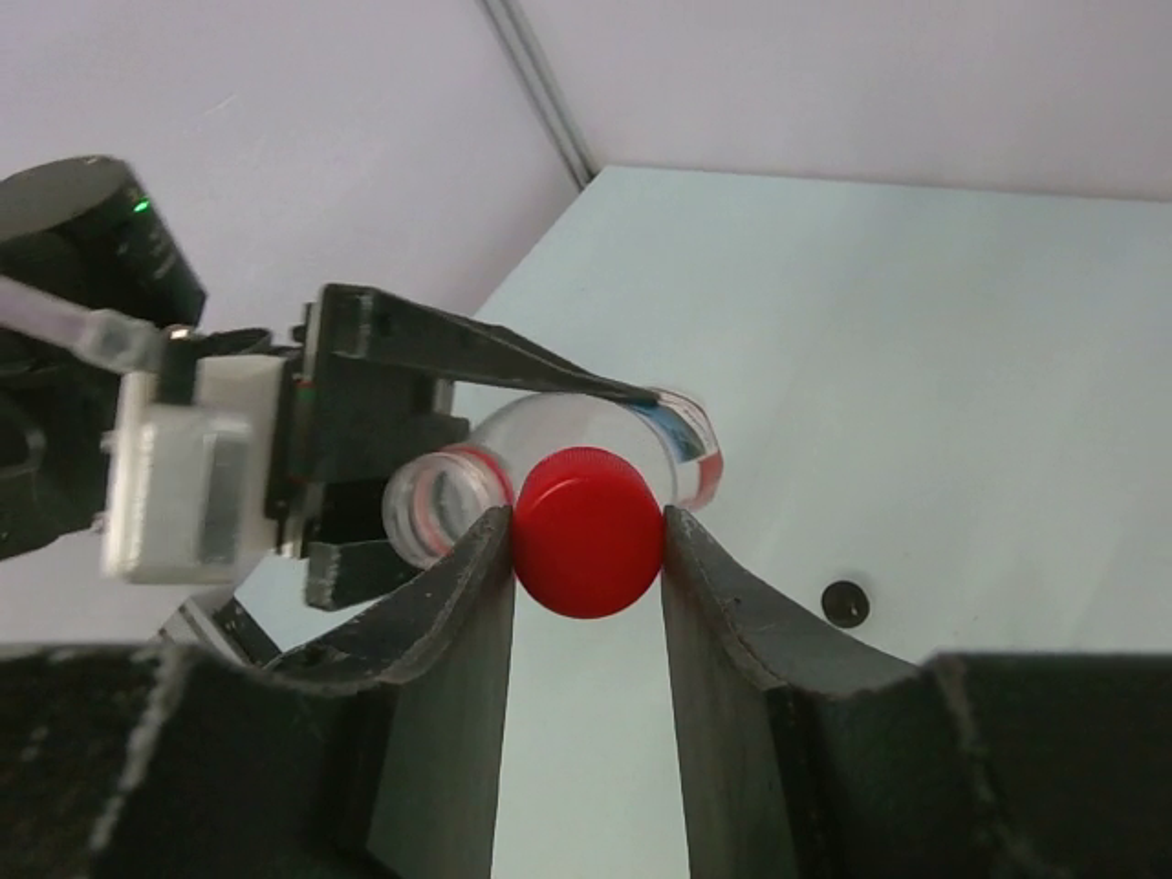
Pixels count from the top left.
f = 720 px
The small round red plastic cap at pixel column 588, row 517 needs to end up where the bottle at pixel column 445, row 489 is; how far left/right, up/down and forward/back should it go by the camera's axes?
A: left: 1.5 inches; up: 0.0 inches; forward: 2.4 inches
B: right: 1.5 inches; up: 0.0 inches; forward: 2.4 inches
A: left: 1.5 inches; up: 0.0 inches; forward: 2.4 inches
Is the small round red plastic cap at pixel column 588, row 517 too wide to fit in the gripper, which opens to 2 inches?
A: Yes
B: No
B: No
